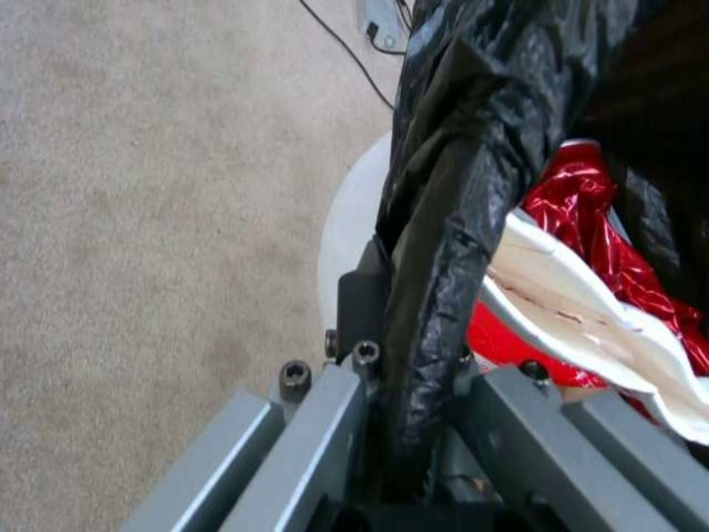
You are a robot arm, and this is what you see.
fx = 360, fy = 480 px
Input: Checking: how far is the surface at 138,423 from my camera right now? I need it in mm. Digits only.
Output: 419
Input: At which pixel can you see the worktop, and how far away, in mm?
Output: Not in frame
